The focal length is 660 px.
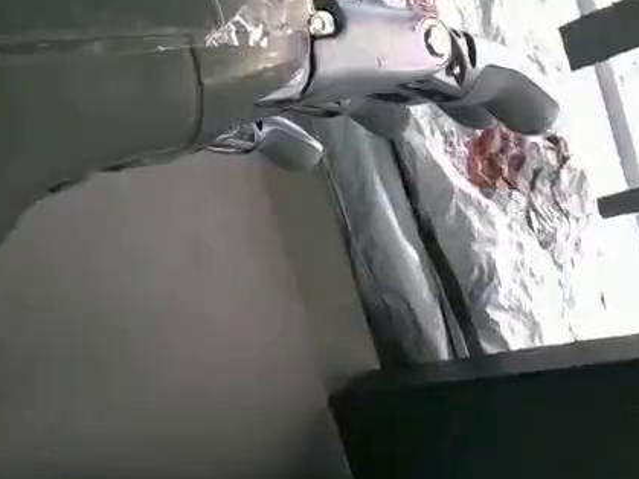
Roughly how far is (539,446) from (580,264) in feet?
0.69

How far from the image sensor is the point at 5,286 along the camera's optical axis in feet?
0.66

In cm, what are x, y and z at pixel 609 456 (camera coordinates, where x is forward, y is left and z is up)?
(21.4, -10.1, -7.6)

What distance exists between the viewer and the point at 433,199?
33.2 cm

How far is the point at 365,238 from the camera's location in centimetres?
33.8

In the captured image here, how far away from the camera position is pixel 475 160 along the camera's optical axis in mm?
367

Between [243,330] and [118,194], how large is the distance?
0.07m

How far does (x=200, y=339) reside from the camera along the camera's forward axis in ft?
0.83

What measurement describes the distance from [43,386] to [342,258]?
165mm

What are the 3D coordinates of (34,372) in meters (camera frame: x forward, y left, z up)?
(0.202, 0.083, -0.040)

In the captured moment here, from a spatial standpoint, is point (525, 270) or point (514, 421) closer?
point (514, 421)

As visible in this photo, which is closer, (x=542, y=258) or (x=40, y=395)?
(x=40, y=395)

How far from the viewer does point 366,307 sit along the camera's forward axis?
13.25 inches

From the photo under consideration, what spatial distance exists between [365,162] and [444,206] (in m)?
0.05

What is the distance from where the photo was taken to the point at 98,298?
22.4 centimetres

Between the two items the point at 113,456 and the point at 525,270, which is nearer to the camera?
the point at 113,456

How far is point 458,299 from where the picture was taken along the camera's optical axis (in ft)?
1.08

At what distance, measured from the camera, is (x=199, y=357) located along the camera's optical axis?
0.821ft

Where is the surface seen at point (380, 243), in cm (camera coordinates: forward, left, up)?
(33.4, -3.2, -0.2)

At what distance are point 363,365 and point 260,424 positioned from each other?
75 mm

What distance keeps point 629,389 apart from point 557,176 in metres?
0.22
